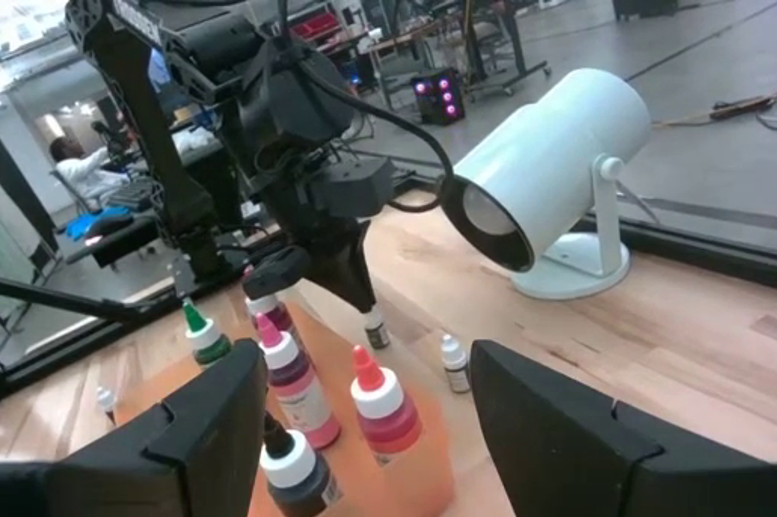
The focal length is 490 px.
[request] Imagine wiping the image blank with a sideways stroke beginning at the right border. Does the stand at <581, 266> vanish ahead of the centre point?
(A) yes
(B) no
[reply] (A)
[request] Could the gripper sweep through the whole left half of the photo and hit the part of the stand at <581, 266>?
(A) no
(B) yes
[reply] (A)
